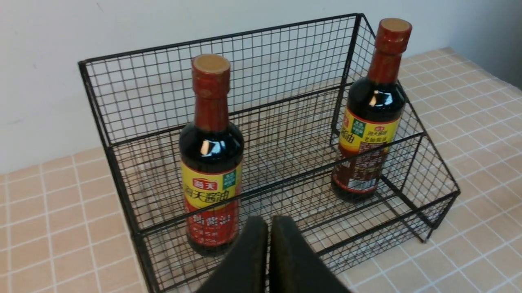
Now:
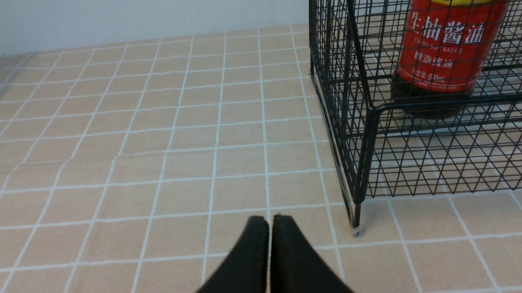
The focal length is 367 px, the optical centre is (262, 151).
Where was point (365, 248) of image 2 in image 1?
out of view
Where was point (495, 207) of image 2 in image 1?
out of view
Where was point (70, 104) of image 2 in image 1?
out of view
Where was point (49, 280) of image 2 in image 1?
out of view
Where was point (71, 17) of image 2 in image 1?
out of view
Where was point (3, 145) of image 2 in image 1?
out of view
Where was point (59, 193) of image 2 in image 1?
out of view
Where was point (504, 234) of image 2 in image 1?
out of view
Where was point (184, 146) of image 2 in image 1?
out of view
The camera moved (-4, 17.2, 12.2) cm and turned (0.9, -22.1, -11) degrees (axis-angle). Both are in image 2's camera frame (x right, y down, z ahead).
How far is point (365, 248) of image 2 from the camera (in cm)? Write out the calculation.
In image 1: out of view, so can't triangulate
Estimated depth ≈ 26.6 cm
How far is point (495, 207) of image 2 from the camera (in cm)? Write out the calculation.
In image 1: out of view, so can't triangulate
Estimated depth ≈ 28.4 cm
